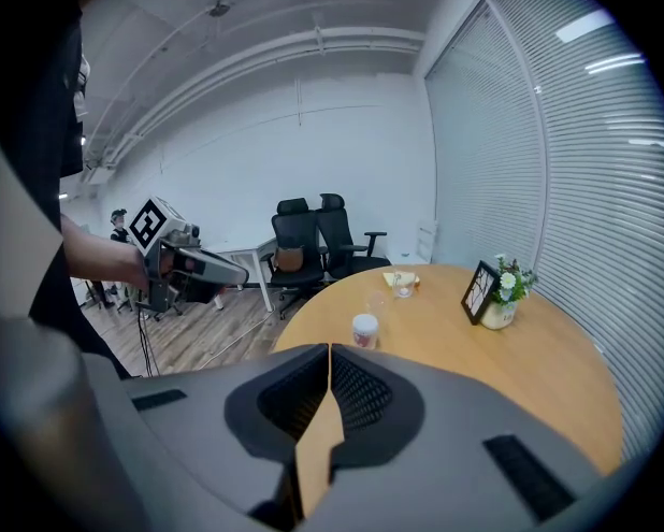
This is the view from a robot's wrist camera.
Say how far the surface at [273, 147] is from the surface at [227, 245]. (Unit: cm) 128.0
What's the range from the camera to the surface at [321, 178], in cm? 169.4
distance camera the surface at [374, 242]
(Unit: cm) 174.1
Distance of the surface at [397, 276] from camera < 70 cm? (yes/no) yes
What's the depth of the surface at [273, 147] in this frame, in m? 1.608
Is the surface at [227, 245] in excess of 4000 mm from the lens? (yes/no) no
